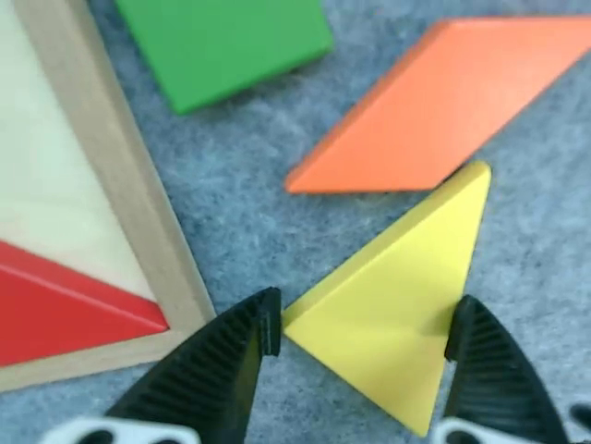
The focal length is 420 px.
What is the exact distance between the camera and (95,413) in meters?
0.136

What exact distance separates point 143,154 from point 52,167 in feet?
0.072

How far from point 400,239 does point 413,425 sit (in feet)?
0.242

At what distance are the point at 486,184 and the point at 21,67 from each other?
0.338 feet

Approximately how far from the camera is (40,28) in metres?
0.076

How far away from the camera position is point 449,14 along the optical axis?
86mm

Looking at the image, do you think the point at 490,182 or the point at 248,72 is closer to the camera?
the point at 248,72

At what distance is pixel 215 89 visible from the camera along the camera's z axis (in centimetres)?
8.2

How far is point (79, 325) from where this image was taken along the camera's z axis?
10.7 cm

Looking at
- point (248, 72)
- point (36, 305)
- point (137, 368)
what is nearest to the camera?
point (248, 72)

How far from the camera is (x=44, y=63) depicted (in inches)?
3.12

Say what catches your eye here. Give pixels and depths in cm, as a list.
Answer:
- yellow wooden triangle (397,305): 11.3 cm

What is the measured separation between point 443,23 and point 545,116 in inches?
1.44

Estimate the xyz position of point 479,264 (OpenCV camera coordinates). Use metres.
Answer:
(0.049, 0.012, 0.117)

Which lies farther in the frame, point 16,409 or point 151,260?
point 16,409

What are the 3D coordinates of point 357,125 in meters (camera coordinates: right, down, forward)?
(0.011, -0.020, 0.087)

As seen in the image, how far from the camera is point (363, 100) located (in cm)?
9.0

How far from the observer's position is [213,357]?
0.091 metres
